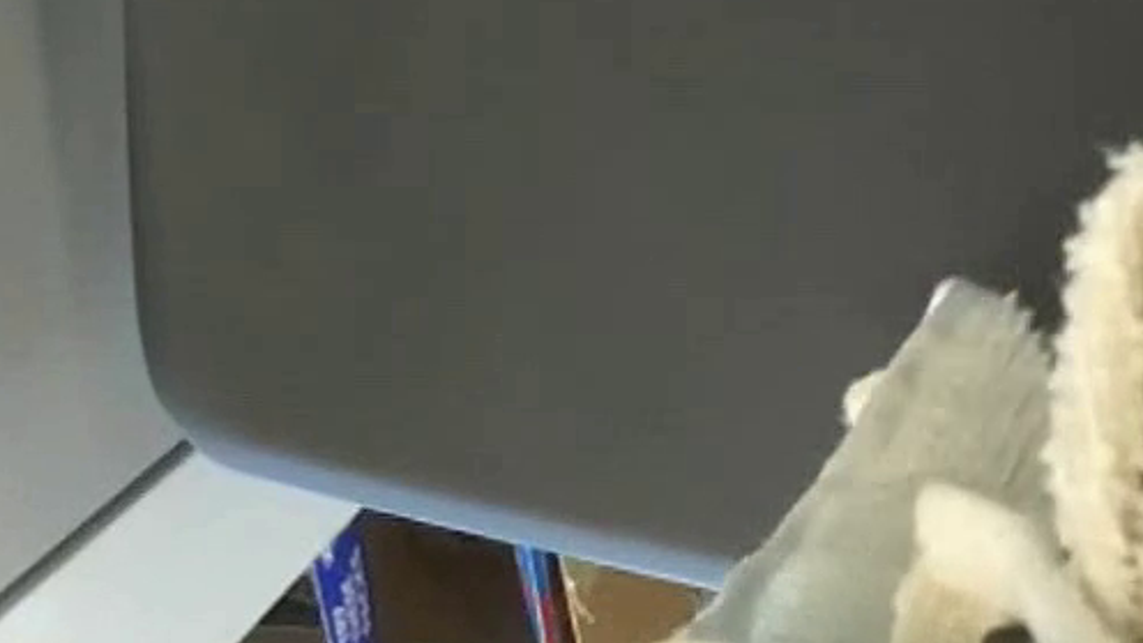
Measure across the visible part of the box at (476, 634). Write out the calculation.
True size ≈ 18.9 cm
Endpoints: (326, 634), (570, 634)
Size in the image = 570 − 326 = 244 px
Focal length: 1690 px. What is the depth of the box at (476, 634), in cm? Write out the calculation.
Distance = focal length × true size ÷ size in the image = 1690 × 18.9 ÷ 244 = 130.9 cm
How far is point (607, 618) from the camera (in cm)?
135.7
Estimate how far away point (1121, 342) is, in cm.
15.1
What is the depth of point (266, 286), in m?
0.567
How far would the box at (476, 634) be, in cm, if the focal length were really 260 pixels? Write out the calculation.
Distance = focal length × true size ÷ size in the image = 260 × 18.9 ÷ 244 = 20.1 cm
